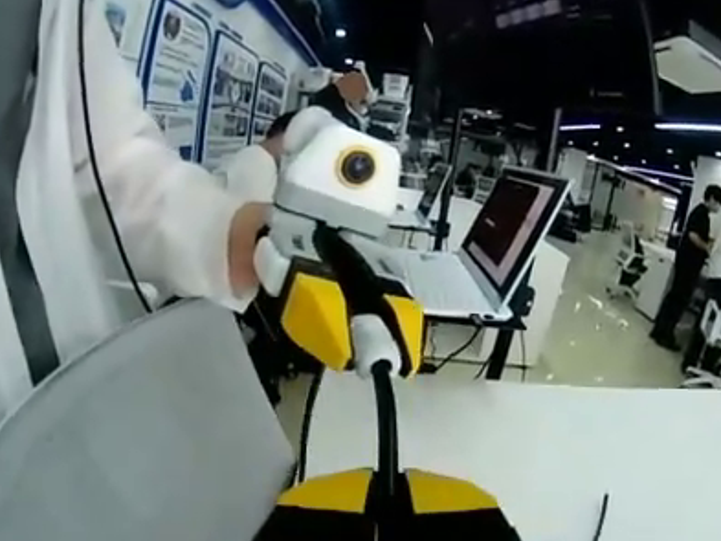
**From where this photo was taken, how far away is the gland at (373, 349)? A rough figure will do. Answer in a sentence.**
Seen from the camera, the gland at (373, 349) lies at a depth of 15 cm.

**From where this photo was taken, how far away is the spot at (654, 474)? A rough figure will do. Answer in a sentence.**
Seen from the camera, the spot at (654, 474) lies at a depth of 41 cm.

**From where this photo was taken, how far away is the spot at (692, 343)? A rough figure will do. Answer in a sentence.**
Seen from the camera, the spot at (692, 343) lies at a depth of 221 cm.

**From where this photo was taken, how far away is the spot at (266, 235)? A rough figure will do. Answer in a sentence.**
Seen from the camera, the spot at (266, 235) lies at a depth of 23 cm.

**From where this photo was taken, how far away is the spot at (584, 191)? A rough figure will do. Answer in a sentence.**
Seen from the camera, the spot at (584, 191) lies at a depth of 497 cm.

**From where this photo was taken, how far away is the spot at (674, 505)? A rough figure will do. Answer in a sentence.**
Seen from the camera, the spot at (674, 505) lies at a depth of 34 cm.

